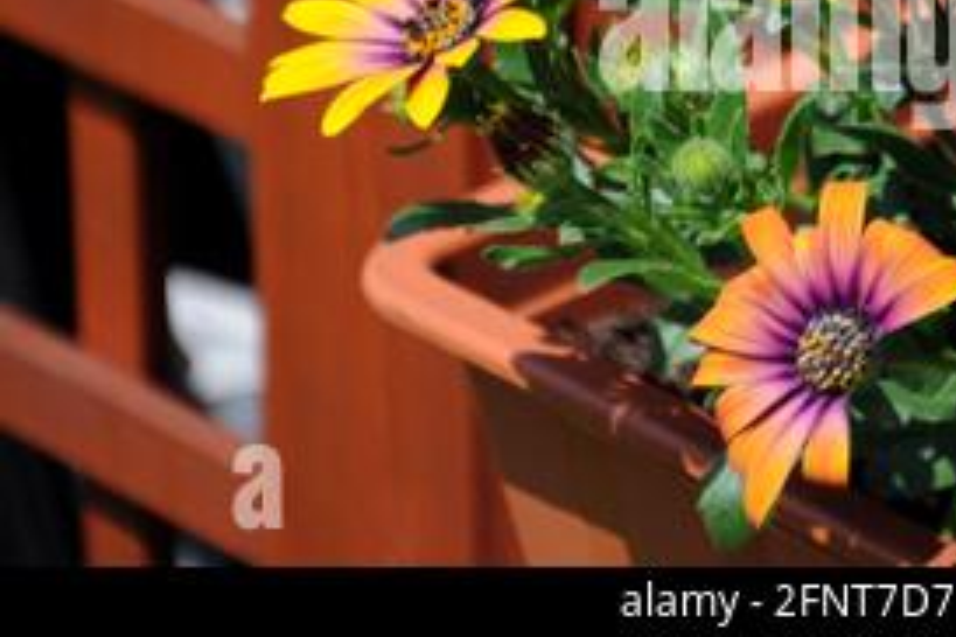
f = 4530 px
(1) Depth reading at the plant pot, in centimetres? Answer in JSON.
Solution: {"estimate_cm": 88.6}
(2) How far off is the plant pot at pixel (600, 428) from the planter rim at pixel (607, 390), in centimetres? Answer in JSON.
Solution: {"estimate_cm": 0.8}
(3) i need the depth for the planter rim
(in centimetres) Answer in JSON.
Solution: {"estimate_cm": 88.7}
